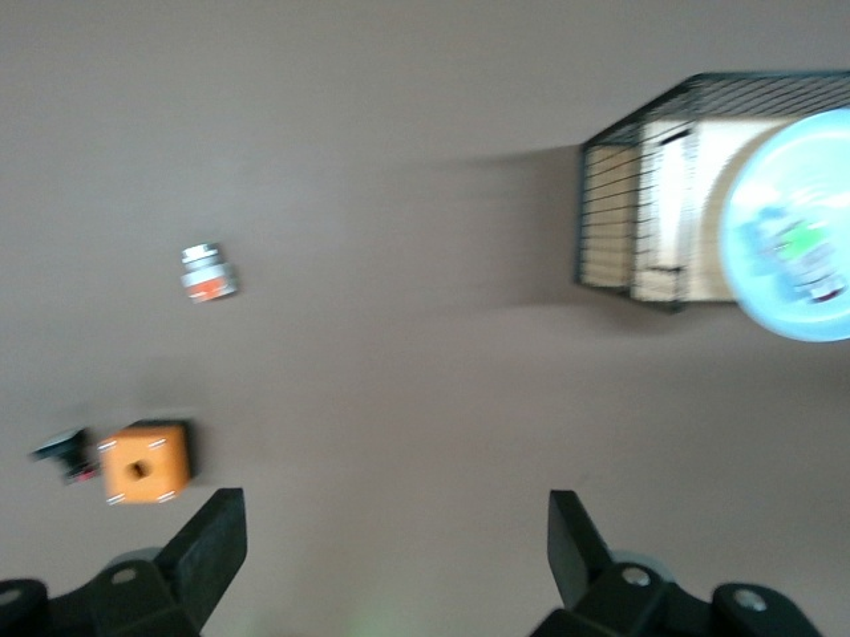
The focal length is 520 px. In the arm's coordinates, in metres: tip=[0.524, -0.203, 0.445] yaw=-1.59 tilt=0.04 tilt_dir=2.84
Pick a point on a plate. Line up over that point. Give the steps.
Plate: pixel (764, 285)
Going straight down, the gripper lands at: (425, 327)
Gap right in the picture ≈ 0.290 m
Gap up in the picture ≈ 0.053 m
Picture right, in the arm's axes = (cos(yaw), sin(yaw)) = (cos(-1.59), sin(-1.59)) = (-0.019, -1.000)
Picture up, in the arm's axes = (-sin(yaw), cos(yaw)) = (1.000, -0.019)
Move = gap right × picture right + gap up × picture up = 0.290 × (-0.019, -1.000) + 0.053 × (1.000, -0.019) = (0.047, -0.291) m
Target = tip + move = (0.524, -0.203) + (0.047, -0.291) = (0.571, -0.494) m
Length of the move = √(0.047² + (-0.291)²) = 0.295 m
Lined up before moving (within 0.02 m)? 0.295 ≥ 0.02, so no
